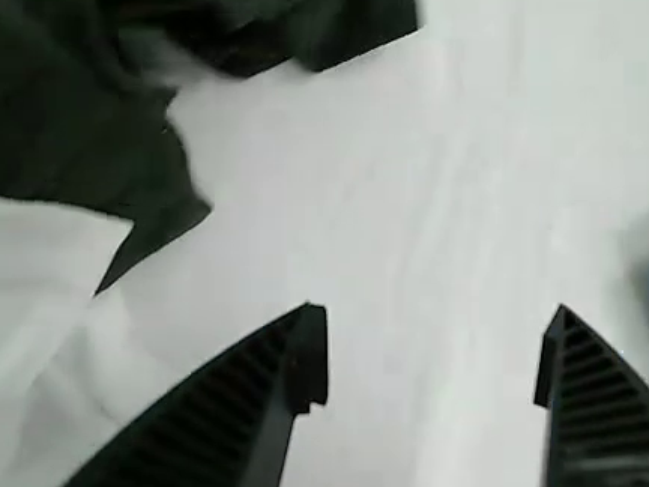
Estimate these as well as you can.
The estimated distance from point x=520, y=301 to the rumpled black shirt at x=104, y=63 is one hundred sixty-four millimetres.
Of the rumpled black shirt at x=104, y=63 and point x=209, y=229, the more remote from the camera is point x=209, y=229.
Checking point x=358, y=260 against point x=84, y=54, the farther from the camera turns out to be point x=358, y=260.
The distance between the camera and point x=510, y=308 comes out to two hundred fifty millimetres.
From point x=209, y=229 to point x=510, y=308 it is one hundred nineteen millimetres.
